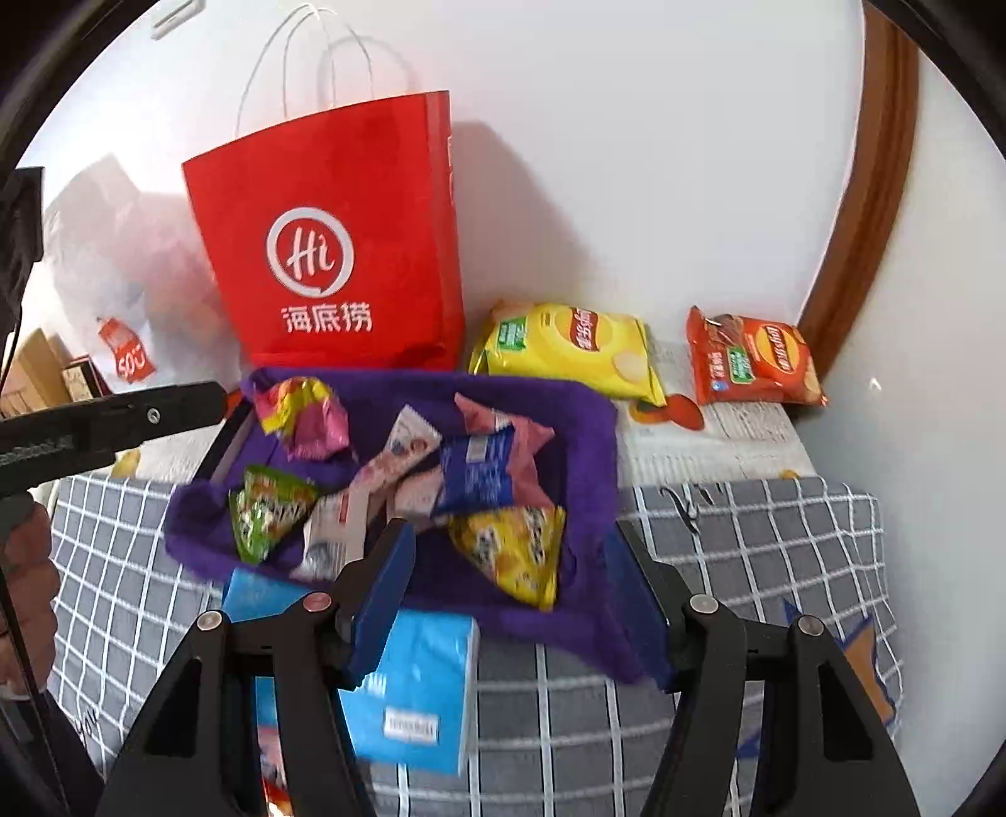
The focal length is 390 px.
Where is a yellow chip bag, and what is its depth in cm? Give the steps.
Location: (598, 350)
Endpoints: (487, 333), (650, 362)
Apparent span = sqrt((650 - 487)^2 + (362 - 333)^2) = 166 px
Physical span: about 16.3 cm
Distance from the camera = focal length * physical span / apparent span = 390 * 16.3 / 166 = 38.3 cm
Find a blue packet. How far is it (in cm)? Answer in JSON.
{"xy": [473, 464], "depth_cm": 23.5}
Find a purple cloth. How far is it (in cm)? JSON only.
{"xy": [578, 466], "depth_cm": 28.9}
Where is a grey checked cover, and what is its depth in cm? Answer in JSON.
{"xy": [571, 741], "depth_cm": 17.2}
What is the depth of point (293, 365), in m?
0.345
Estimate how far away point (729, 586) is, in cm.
23.7
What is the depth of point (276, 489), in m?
0.233
